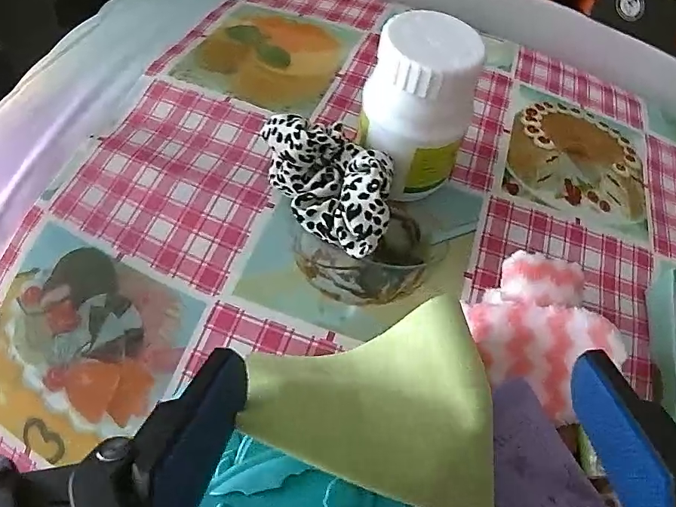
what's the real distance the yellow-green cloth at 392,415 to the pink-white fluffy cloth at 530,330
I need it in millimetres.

86

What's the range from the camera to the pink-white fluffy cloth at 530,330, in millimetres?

185

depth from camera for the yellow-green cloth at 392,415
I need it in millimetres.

120

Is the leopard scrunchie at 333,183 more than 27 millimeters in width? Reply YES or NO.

YES

